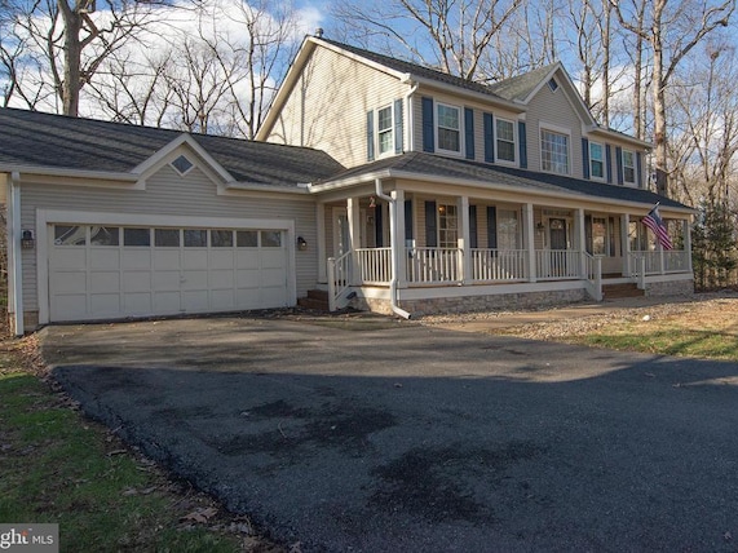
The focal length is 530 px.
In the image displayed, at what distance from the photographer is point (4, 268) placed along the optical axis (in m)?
13.3

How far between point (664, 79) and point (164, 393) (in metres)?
27.9

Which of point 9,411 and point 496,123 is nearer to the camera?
point 9,411

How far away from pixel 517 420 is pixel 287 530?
247cm

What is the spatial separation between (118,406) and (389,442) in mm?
2848

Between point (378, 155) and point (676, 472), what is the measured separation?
42.2 ft

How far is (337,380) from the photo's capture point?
620 cm

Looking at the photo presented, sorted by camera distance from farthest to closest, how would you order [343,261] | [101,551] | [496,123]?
[496,123], [343,261], [101,551]

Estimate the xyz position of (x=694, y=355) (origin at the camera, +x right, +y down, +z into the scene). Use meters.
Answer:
(4.59, 1.12, 7.36)

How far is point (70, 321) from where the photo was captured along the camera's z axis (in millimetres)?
11473

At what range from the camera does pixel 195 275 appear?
1310 centimetres

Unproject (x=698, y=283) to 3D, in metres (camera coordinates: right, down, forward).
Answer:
(16.12, 0.34, 25.58)

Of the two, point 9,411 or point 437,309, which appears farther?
point 437,309

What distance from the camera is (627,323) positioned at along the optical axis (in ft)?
34.6

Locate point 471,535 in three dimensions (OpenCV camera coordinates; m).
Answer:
(0.53, 1.33, 2.72)

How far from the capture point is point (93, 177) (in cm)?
1140

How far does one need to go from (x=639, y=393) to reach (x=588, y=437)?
172 cm

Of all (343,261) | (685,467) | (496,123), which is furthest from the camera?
(496,123)

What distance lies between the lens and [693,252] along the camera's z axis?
24921mm

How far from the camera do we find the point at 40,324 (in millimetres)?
11068

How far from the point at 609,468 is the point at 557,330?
6.77 meters

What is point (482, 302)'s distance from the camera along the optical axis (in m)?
13.6

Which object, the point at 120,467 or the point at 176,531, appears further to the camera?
the point at 120,467
